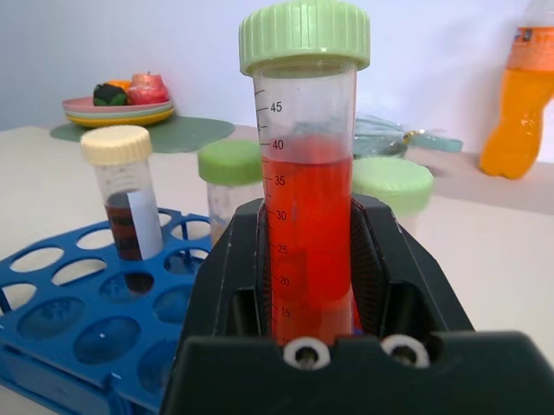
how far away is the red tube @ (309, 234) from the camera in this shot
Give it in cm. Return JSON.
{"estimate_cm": 8.8}
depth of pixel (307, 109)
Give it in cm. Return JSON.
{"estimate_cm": 7.9}
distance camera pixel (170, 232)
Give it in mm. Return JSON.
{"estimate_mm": 227}
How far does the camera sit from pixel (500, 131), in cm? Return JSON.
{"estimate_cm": 42.7}
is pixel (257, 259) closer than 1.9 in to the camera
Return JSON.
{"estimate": false}
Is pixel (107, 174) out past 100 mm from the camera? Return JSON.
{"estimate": true}
